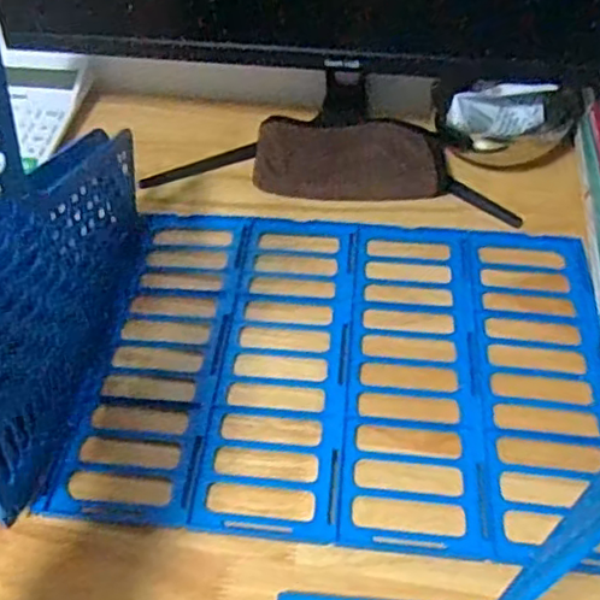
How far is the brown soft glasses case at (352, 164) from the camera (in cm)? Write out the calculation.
Edges: (254, 160), (447, 163)
Real size ~ 15.2 cm
Apparent size = sqrt((447 - 254)**2 + (163 - 160)**2) = 193 px
Focal length ~ 760 px
Distance = focal length * real size / apparent size = 760 * 15.2 / 193 = 59.9 cm
